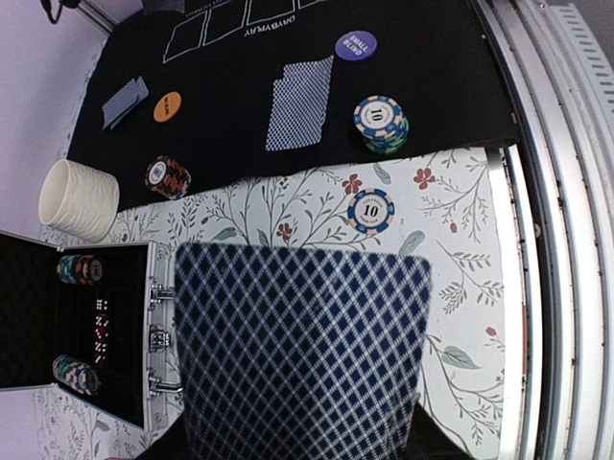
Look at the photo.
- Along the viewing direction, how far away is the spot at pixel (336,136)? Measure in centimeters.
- 29.4 cm
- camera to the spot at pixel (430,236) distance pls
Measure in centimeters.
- 24.8 cm
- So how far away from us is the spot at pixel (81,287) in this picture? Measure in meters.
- 0.368 m
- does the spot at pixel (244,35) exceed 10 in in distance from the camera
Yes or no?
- yes
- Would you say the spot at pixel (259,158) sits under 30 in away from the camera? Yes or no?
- yes
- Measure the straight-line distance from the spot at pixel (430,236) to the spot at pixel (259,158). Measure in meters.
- 0.178 m
